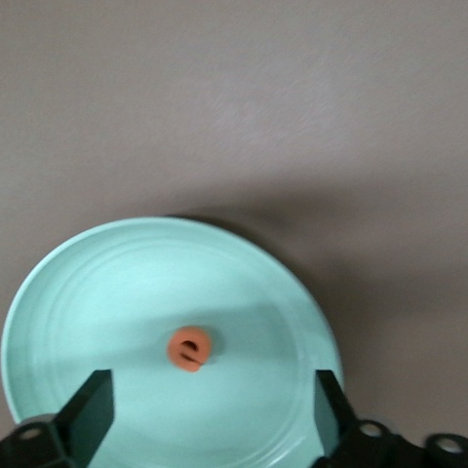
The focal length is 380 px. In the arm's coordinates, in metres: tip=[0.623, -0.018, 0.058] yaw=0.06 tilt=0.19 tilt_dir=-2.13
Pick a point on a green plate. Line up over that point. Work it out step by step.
Green plate: pixel (28, 304)
Going straight down, the gripper lands at: (231, 319)
Offset right in the picture: about -0.114 m
Offset up in the picture: about 0.013 m
Picture right, in the arm's axes = (cos(yaw), sin(yaw)) = (cos(0.06), sin(0.06)) = (0.998, 0.060)
Picture up, in the arm's axes = (-sin(yaw), cos(yaw)) = (-0.060, 0.998)
Move = offset right * picture right + offset up * picture up = -0.114 * (0.998, 0.060) + 0.013 * (-0.060, 0.998) = (-0.115, 0.006) m
New position = tip + move = (0.623, -0.018) + (-0.115, 0.006) = (0.508, -0.012) m
Length of the move = sqrt((-0.115)^2 + 0.006^2) = 0.115 m
Already lined up (within 0.02 m)? 0.115 >= 0.02, so no
